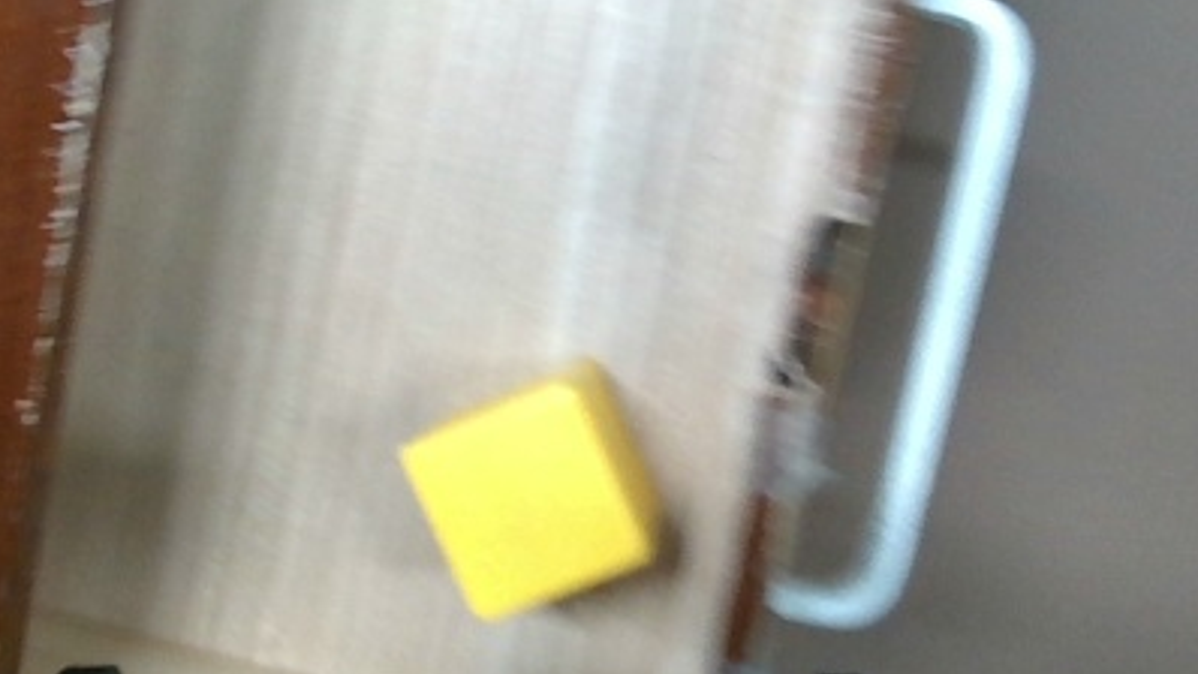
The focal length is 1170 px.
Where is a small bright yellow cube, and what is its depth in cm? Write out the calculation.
Location: (531, 485)
Opposite edges: (440, 541), (635, 454)
Apparent size = √((635 − 440)² + (541 − 454)²) = 214 px
Physical size ≈ 5.8 cm
Depth = focal length × physical size ÷ apparent size = 1170 × 5.8 ÷ 214 = 31.7 cm
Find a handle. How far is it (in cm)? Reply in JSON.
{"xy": [853, 600], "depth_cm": 32.0}
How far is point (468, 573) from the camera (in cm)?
31.3
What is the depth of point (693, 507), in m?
0.335
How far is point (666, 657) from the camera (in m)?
0.337
